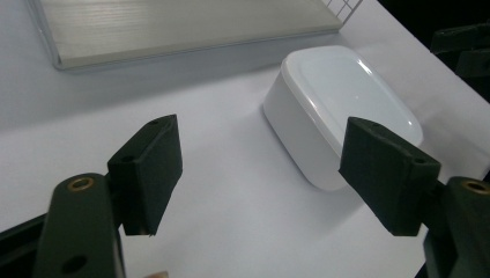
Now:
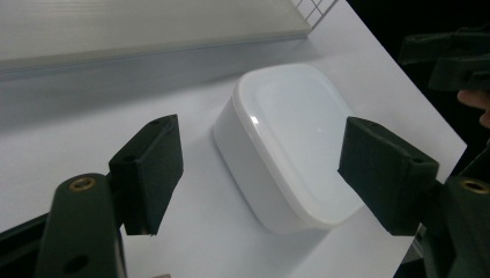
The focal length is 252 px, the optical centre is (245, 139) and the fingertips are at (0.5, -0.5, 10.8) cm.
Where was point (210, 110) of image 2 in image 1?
[259, 91]
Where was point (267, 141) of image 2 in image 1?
[314, 104]
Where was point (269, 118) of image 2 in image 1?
[315, 87]
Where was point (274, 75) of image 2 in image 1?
[315, 54]
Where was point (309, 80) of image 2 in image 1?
[346, 58]
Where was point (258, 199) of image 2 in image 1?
[306, 160]
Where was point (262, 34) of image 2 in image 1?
[298, 29]
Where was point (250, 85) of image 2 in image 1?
[295, 61]
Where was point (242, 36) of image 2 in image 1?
[281, 31]
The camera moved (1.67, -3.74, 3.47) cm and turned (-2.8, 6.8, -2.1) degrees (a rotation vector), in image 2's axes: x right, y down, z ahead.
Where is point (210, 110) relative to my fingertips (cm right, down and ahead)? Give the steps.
Same point in image 1: (259, 91)
Lens distortion: small
Without the rotation = (259, 91) rotated by (2.8, -6.8, 2.1) degrees = (231, 78)
Disparity in y = 78 − 110 = -32 px
Pixels from centre = 78 − 139 = -61 px
Depth = (focal length × move down − pixels from centre × move ahead) / disparity = (252 × (-3.74) − (-61) × 3.47) / (-32) = (-942.48 − (-211.67)) / (-32) = -730.81 / (-32) = 22.8 cm
Right of the camera = (x − centre x) × depth / focal length = (210 − 245) × 22.8 / 252 = -3.2 cm
Down from the camera = (y − centre y) × depth / focal length = (110 − 139) × 22.8 / 252 = -2.6 cm
Offset = (right, down, depth) − fingertips = (-3.2, -2.6, 22.8) − (0.5, -0.5, 10.8) = (-3.7, -2.1, 12.0) cm
If I closed now, would that point be between the fingertips? no
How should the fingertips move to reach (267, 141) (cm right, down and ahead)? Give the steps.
Same point in image 1: (314, 104)
Lens distortion: small
Without the rotation = (314, 104) rotated by (2.8, -6.8, 2.1) degrees = (285, 94)
Disparity in y = 94 − 141 = -47 px
Pixels from centre = 94 − 139 = -45 px
Depth = (focal length × move down − pixels from centre × move ahead) / disparity = (252 × (-3.74) − (-45) × 3.47) / (-47) = (-942.48 − (-156.15)) / (-47) = -786.33 / (-47) = 16.7 cm
Right of the camera = (x − centre x) × depth / focal length = (267 − 245) × 16.7 / 252 = 1.5 cm
Down from the camera = (y − centre y) × depth / focal length = (141 − 139) × 16.7 / 252 = 0.1 cm
Offset = (right, down, depth) − fingertips = (1.5, 0.1, 16.7) − (0.5, -0.5, 10.8) = (1.0, 0.6, 5.9) cm
If I closed now, would that point be between the fingertips? no
